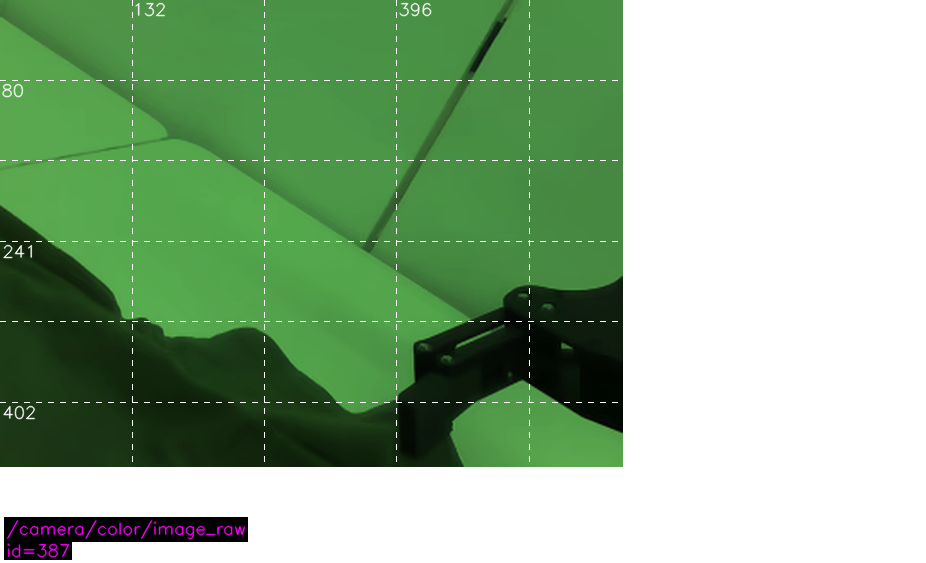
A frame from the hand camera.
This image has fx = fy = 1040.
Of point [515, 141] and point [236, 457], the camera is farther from point [515, 141].
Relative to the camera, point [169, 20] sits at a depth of 83.7 cm.
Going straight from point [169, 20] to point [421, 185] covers 24.5 cm.
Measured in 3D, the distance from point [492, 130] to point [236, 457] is 38.8 cm.
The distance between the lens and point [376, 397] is 59.4 cm.
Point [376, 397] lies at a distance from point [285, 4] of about 34.5 cm.
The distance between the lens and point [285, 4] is 80.2 cm.
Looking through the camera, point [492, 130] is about 76.7 cm away.
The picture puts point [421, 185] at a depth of 79.2 cm.
